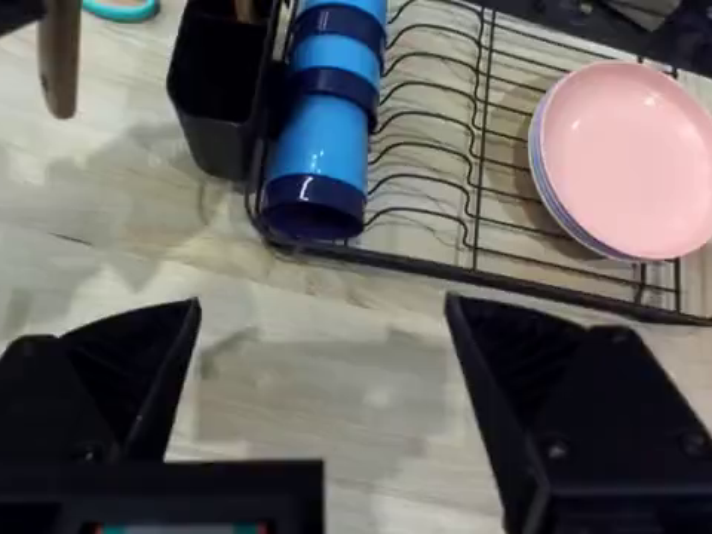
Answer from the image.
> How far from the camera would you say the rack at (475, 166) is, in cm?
48.5
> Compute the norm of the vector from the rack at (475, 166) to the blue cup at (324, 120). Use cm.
17.8
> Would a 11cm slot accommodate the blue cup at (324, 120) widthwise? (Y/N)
Y.
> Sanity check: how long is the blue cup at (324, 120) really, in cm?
10.3
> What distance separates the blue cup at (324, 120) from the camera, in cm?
37.2
